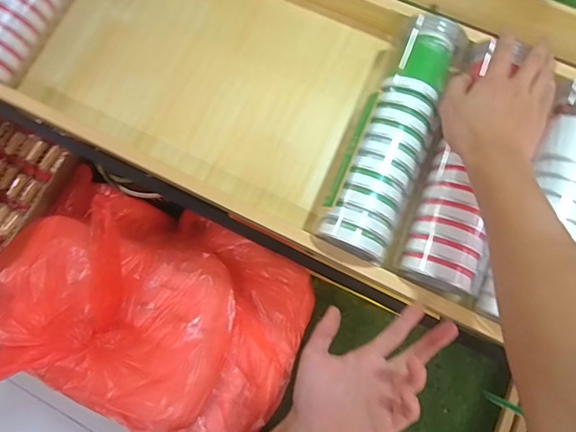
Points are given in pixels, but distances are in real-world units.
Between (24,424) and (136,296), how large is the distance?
1.077 m

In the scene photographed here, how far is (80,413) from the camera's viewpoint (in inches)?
56.97

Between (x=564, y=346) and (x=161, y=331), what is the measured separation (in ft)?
1.658

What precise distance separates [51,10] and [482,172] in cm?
56.0

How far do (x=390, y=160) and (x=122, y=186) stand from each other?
1.623 ft

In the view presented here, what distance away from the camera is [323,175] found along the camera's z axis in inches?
21.71

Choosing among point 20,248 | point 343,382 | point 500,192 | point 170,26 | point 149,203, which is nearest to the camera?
point 500,192

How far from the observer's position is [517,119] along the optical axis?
0.433 m

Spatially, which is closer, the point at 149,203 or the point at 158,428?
the point at 158,428

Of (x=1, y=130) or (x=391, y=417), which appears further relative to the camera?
(x=1, y=130)

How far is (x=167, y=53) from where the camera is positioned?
0.575m

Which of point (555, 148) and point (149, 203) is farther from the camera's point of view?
point (149, 203)

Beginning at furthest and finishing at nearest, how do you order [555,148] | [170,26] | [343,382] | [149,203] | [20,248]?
[149,203], [20,248], [170,26], [555,148], [343,382]

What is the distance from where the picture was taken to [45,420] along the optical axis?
1425 millimetres

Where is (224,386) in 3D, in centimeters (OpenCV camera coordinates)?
(-10.1, 26.2, 70.1)

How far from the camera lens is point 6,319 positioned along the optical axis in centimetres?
64.3

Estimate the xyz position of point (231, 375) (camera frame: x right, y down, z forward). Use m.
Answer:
(-0.089, 0.243, 0.692)

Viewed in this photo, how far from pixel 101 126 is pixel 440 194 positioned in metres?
0.424

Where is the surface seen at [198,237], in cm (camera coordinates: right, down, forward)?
(-15.6, 3.6, 75.8)

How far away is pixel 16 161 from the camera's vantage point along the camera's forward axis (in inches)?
34.26

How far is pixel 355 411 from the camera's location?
425mm

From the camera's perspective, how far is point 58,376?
2.045ft

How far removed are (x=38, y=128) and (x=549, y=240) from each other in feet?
2.974
